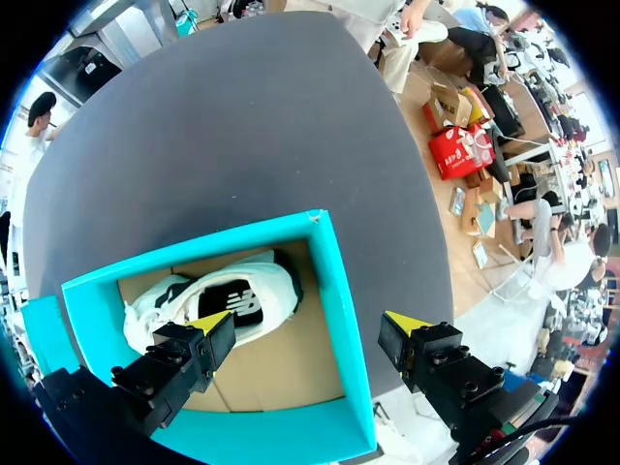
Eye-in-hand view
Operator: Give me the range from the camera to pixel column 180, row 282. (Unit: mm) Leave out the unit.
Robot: 234
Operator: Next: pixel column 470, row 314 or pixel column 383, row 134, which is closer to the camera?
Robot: pixel column 383, row 134
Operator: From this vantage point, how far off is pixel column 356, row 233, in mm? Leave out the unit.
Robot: 292
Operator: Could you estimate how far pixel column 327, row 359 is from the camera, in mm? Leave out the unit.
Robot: 274
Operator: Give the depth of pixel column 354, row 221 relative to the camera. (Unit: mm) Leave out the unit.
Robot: 293
